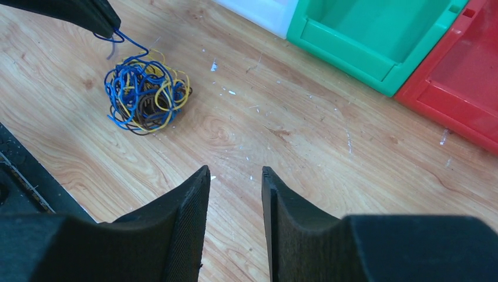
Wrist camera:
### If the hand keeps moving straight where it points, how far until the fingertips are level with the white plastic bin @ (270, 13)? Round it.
19 centimetres.

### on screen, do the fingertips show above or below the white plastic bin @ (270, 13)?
Below.

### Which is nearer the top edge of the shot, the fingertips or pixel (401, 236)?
The fingertips.

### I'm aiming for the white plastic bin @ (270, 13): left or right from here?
Right.

